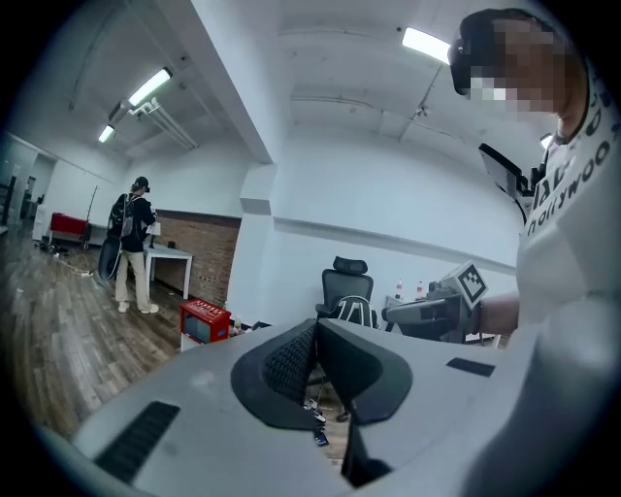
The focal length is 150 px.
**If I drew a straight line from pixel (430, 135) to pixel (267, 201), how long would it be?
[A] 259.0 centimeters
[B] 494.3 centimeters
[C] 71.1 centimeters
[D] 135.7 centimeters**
A

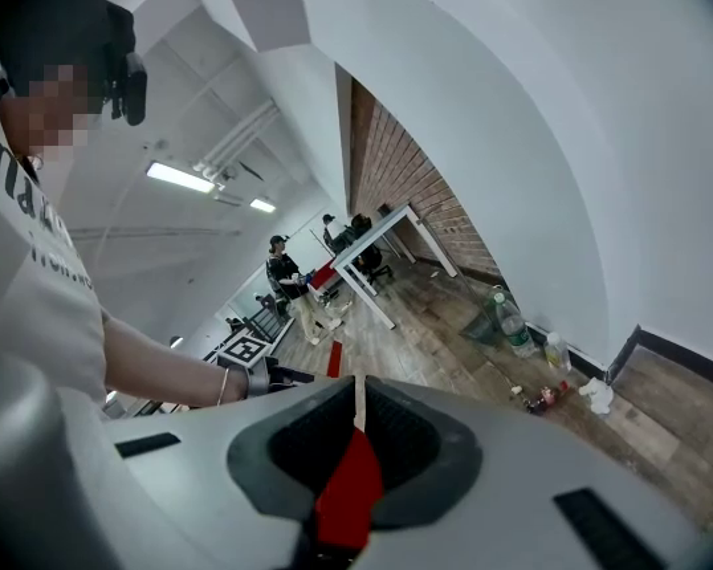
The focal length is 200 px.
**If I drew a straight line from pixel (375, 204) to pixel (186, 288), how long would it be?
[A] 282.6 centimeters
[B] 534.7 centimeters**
B

